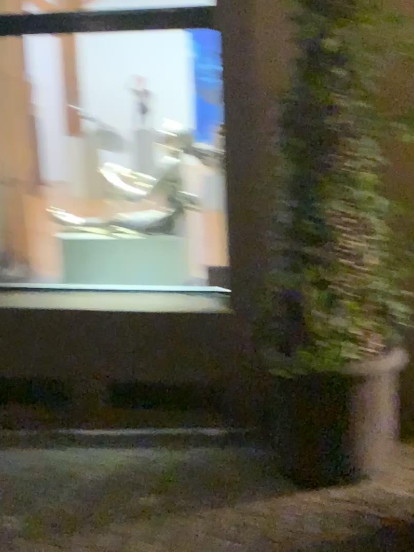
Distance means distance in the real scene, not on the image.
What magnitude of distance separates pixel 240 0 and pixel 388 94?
78 cm

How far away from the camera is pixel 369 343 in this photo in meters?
3.23

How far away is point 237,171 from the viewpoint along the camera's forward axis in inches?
145

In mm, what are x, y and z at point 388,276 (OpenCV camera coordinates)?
(700, 4, 3151)

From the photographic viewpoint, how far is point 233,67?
3.63m

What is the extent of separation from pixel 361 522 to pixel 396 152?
5.04 feet

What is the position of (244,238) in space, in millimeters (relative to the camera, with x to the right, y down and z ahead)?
(172, -171, 3738)

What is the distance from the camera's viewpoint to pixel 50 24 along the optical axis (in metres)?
3.99

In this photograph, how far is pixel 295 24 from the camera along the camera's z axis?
139 inches

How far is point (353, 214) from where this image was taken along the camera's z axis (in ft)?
10.6

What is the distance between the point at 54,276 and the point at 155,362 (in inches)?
30.9

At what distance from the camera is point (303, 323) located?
11.2 feet

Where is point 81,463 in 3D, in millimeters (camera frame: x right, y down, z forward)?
(-563, 847, 3795)

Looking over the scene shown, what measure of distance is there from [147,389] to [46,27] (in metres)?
1.84

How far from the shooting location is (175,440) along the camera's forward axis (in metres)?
3.92

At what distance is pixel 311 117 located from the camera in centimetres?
341
